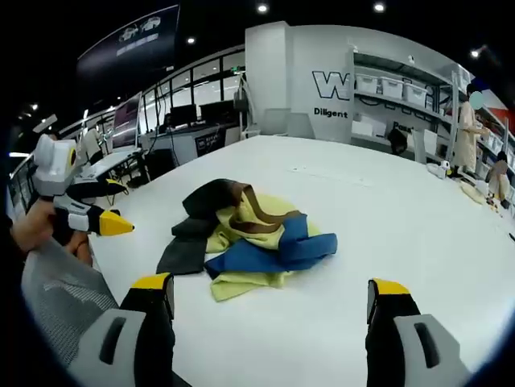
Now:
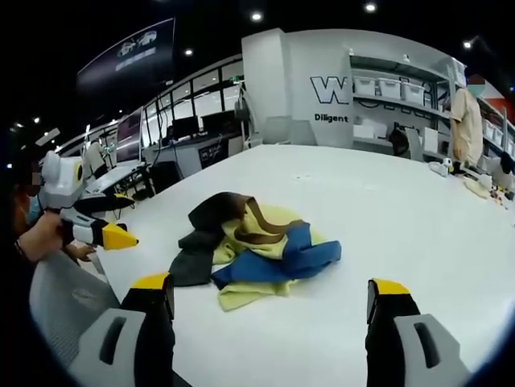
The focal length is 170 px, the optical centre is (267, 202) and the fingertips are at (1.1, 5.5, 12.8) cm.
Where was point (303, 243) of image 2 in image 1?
[300, 234]
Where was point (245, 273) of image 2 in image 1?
[238, 263]
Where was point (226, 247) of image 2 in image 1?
[220, 236]
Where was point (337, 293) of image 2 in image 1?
[332, 287]
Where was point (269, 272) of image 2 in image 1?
[264, 263]
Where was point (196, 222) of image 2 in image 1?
[190, 209]
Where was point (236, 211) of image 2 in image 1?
[232, 199]
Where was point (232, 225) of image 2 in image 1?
[228, 213]
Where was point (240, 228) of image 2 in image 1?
[235, 216]
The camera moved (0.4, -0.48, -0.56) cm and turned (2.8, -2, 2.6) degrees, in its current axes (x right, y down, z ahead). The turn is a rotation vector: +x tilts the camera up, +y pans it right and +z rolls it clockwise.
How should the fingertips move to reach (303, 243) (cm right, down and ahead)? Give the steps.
Match in image 1: (300, 234)
Lens distortion: small
Corrected for the turn = (300, 234) rotated by (-2.8, 2, -2.6) degrees = (308, 241)
Parallax in x = 308 - 303 = 5 px, too small to triangulate
Depth by eye ≈ 20.7 cm
Right of the camera ≈ 4.6 cm
Down from the camera ≈ 5.2 cm
Offset = (right, down, depth) - fingertips = (4.6, 5.2, 20.7) - (1.1, 5.5, 12.8) = (3.5, -0.3, 7.9) cm
Between the fingers? no
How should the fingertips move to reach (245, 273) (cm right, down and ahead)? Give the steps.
Match in image 1: (238, 263)
Lens distortion: small
Corrected for the turn = (238, 263) rotated by (-2.8, 2, -2.6) degrees = (247, 273)
Parallax in x = 247 - 245 = 2 px, too small to triangulate
Depth by eye ≈ 20.8 cm
Right of the camera ≈ -2.9 cm
Down from the camera ≈ 9.4 cm
Offset = (right, down, depth) - fingertips = (-2.9, 9.4, 20.8) - (1.1, 5.5, 12.8) = (-4.0, 3.9, 8.0) cm
Between the fingers? no
